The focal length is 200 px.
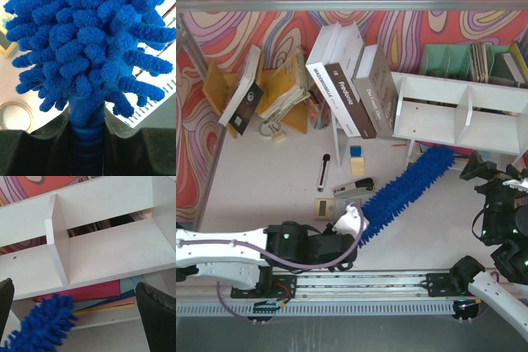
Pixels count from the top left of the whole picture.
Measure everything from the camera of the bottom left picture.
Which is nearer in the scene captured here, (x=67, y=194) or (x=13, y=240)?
(x=67, y=194)

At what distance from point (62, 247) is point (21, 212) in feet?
0.423

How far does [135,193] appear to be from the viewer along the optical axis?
37.5cm

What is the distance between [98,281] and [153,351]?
21.4 cm

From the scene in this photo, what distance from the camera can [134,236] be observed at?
1.273 ft

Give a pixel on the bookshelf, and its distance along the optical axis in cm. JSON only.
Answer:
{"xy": [116, 252], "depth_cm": 36.4}

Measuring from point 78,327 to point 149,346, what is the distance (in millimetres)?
313

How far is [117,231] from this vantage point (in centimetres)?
41.3

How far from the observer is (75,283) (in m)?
0.333

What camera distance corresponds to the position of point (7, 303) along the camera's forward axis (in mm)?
134

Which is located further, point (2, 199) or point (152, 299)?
point (2, 199)

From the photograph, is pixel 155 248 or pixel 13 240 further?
pixel 13 240

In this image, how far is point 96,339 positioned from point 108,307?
0.136 meters

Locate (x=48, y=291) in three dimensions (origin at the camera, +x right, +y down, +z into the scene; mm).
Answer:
(-70, 49, 344)

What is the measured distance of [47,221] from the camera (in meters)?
0.284

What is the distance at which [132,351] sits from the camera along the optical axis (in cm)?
47.4

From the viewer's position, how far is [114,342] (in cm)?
50.0

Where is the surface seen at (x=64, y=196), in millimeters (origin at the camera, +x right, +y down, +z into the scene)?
(-44, -128, 368)
